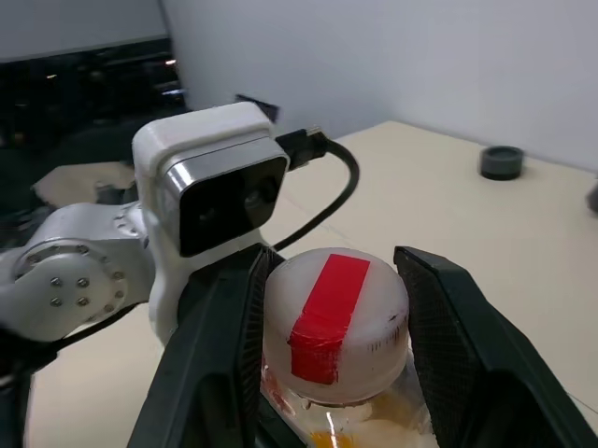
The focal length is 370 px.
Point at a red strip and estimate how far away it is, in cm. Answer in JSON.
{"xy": [320, 327], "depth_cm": 8.1}
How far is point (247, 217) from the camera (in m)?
0.143
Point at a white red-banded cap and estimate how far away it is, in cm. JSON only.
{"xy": [337, 302], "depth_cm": 8.6}
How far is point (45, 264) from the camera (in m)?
0.171
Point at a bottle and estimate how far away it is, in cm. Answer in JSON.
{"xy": [337, 378], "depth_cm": 8.1}
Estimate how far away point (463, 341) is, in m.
0.063
